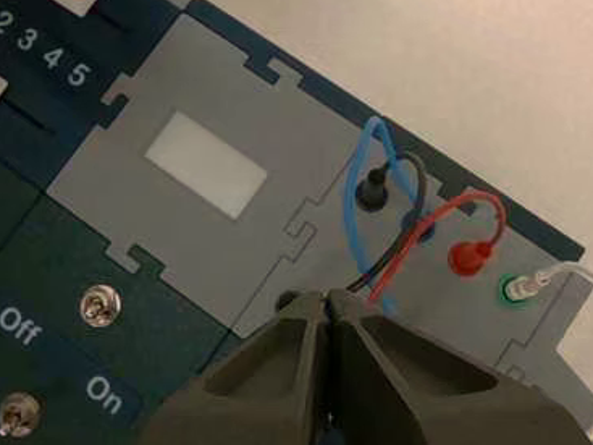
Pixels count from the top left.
Input: Using depth, how far is point (256, 238) from point (78, 282)? Round it.
Output: 8 cm.
Input: Using depth, how far is point (453, 279) from point (26, 41)? Round it.
Output: 21 cm.
Input: Using depth, how far is point (194, 241) from point (356, 397)? Round it.
Output: 18 cm.
Input: Which is further into the scene, point (356, 397) or point (26, 41)?
Output: Point (26, 41).
Input: How far does the camera sit from point (256, 238)? Round it.
Output: 29 cm.
Input: How far from the camera would you say point (78, 282) is? Round it.
Output: 29 cm.
